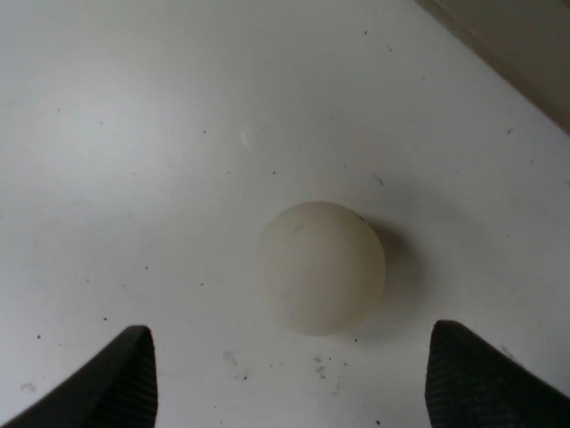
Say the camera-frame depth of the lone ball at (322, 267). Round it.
Around 15 cm.
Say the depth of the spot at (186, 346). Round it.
Around 19 cm.
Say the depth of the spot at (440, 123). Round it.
Around 18 cm.
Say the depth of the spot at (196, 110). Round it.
Around 20 cm.
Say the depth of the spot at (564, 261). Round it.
Around 17 cm.
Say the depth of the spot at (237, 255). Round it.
Around 19 cm.
